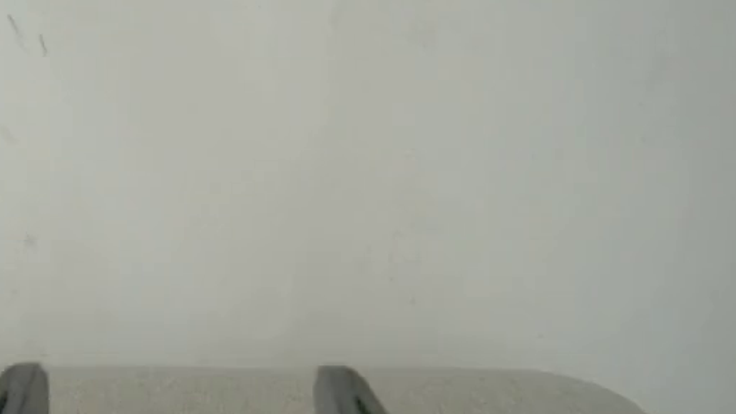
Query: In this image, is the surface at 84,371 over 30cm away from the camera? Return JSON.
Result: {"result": true}
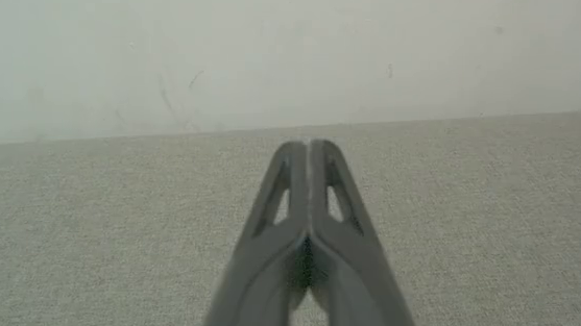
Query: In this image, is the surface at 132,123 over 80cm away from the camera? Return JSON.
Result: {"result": false}
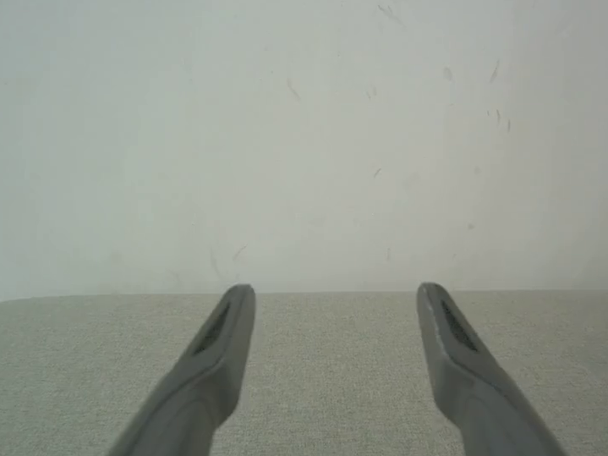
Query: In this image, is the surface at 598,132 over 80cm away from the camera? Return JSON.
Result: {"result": false}
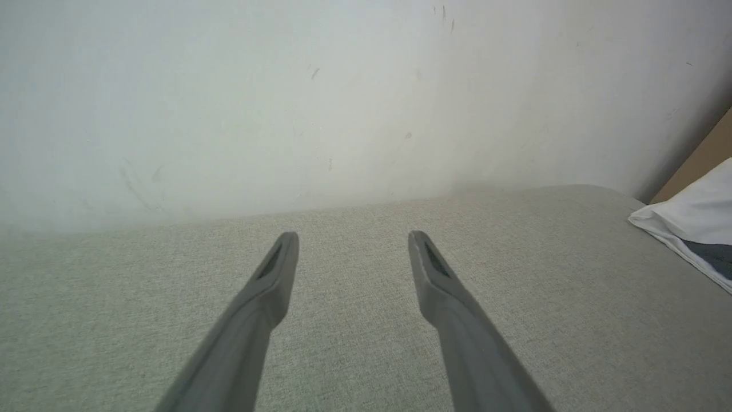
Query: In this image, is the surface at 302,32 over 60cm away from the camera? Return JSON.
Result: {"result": false}
